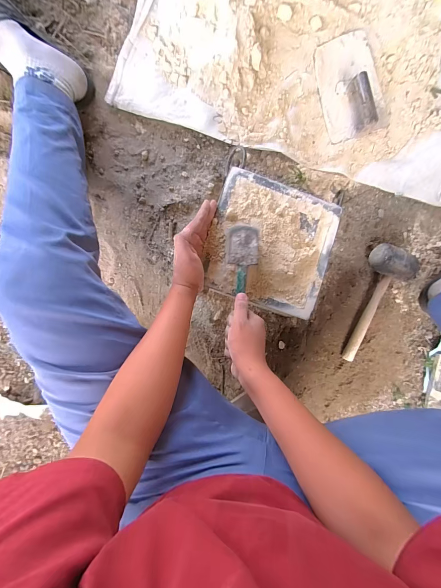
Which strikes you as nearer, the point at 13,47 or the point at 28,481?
the point at 28,481

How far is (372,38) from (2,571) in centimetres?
103.2

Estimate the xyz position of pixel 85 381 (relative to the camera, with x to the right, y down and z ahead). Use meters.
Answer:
(-0.188, 0.122, 0.390)

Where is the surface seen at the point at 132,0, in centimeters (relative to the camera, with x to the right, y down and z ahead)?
(-19.2, -64.4, 61.4)

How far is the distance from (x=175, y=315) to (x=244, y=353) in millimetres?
123

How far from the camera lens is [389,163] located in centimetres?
68.9

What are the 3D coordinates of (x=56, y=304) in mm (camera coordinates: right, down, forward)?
(-224, 14, 382)

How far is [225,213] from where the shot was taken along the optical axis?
0.544 metres

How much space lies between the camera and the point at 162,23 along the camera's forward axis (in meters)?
0.614

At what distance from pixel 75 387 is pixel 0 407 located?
37.5 cm

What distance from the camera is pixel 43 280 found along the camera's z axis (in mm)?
381

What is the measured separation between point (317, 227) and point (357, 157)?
0.264 m

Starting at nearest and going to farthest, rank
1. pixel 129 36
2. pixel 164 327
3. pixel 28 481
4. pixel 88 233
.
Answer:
pixel 28 481 → pixel 164 327 → pixel 88 233 → pixel 129 36

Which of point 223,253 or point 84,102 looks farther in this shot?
point 84,102

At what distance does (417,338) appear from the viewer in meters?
0.722

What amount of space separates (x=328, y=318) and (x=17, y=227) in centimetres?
64.9

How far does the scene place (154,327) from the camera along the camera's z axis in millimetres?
433

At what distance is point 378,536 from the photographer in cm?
29.1

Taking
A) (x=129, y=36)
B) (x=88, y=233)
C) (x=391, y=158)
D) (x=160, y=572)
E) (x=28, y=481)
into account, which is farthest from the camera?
(x=391, y=158)

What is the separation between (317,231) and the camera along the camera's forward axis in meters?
0.562

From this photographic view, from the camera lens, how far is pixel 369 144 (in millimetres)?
673

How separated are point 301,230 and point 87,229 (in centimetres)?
39.6

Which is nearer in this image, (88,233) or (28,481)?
(28,481)
